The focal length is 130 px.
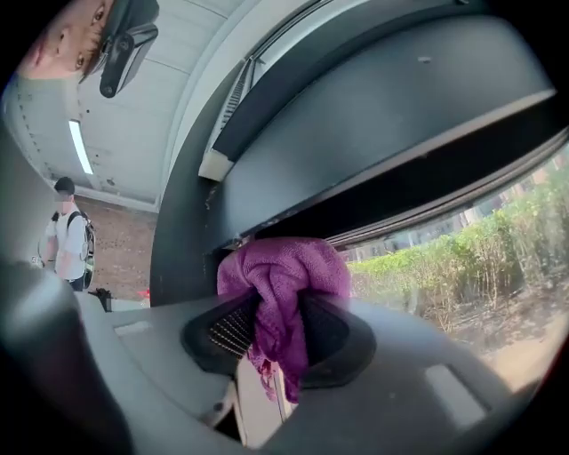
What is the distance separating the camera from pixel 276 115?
0.085 metres

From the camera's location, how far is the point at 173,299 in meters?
0.088

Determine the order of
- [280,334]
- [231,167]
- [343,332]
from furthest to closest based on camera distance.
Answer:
1. [231,167]
2. [280,334]
3. [343,332]

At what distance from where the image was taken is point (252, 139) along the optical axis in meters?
0.101

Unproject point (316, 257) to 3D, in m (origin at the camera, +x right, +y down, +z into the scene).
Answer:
(0.022, 0.022, 0.088)

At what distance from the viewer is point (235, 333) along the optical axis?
68 mm

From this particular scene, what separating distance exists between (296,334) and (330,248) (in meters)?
0.068

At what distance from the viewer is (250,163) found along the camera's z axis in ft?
0.303

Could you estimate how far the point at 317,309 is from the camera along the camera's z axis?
69 millimetres

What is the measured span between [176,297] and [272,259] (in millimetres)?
95

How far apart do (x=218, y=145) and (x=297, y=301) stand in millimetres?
141

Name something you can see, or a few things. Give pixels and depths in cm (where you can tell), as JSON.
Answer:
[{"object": "backpack", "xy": [90, 242]}, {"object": "cloth", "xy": [282, 285], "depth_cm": 8.4}]

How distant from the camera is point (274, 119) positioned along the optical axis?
3.40 inches

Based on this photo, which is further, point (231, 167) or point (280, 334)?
point (231, 167)

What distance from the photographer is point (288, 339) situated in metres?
0.080

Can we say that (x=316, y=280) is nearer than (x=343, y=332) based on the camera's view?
No

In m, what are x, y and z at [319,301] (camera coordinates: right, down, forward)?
(0.021, 0.045, 0.070)

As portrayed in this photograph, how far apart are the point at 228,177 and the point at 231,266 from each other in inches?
3.17
